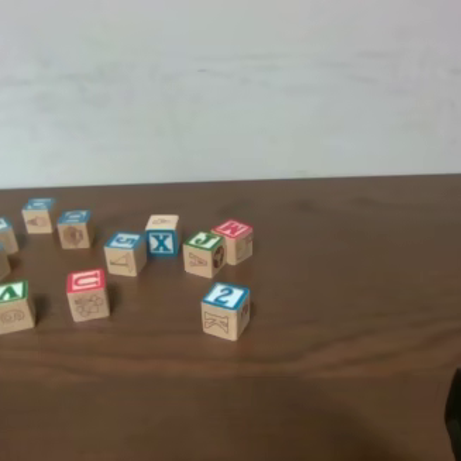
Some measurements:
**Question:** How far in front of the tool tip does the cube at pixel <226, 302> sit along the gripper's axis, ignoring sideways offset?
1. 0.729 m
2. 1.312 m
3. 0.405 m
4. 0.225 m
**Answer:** 4. 0.225 m

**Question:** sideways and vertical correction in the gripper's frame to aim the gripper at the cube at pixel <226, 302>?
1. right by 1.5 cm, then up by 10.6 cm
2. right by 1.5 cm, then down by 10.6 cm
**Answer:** 2. right by 1.5 cm, then down by 10.6 cm

